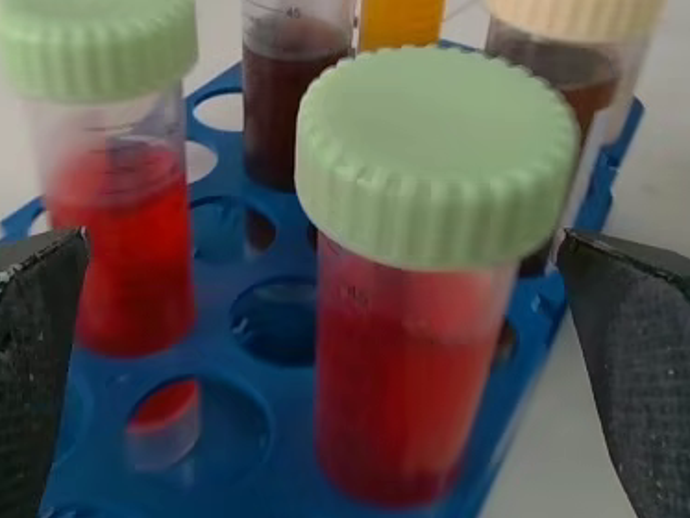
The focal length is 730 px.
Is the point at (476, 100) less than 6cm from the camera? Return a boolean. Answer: false
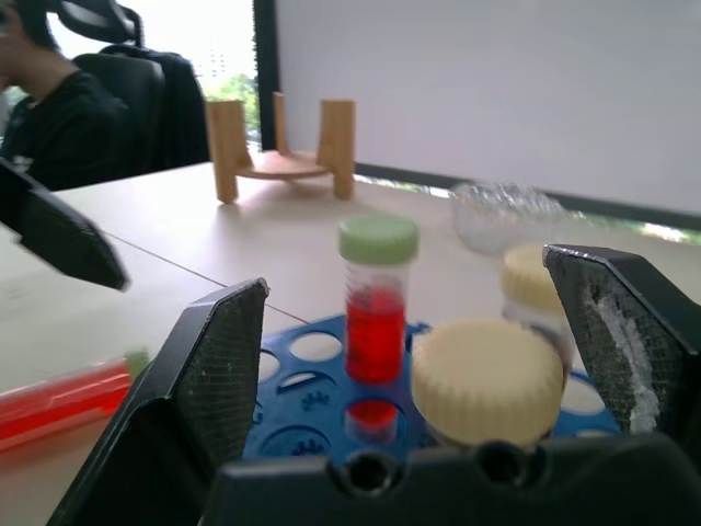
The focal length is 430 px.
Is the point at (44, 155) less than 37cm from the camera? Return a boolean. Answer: false
